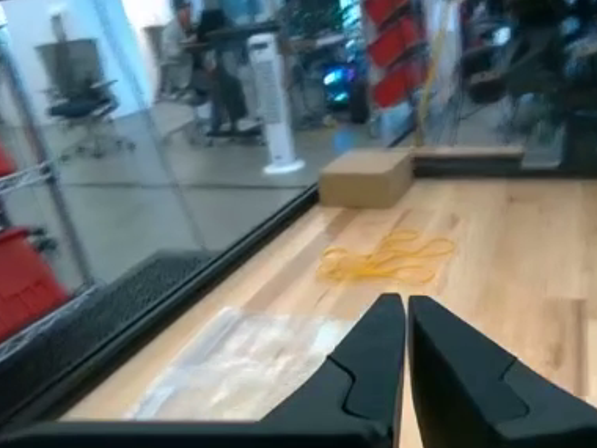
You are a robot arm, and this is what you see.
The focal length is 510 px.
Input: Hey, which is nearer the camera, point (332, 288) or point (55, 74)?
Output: point (332, 288)
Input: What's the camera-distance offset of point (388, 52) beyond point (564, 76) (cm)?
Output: 338.2
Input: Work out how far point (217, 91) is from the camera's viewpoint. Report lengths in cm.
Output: 459.4
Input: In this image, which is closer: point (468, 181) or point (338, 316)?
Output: point (338, 316)
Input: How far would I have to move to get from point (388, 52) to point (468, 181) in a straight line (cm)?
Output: 357.3
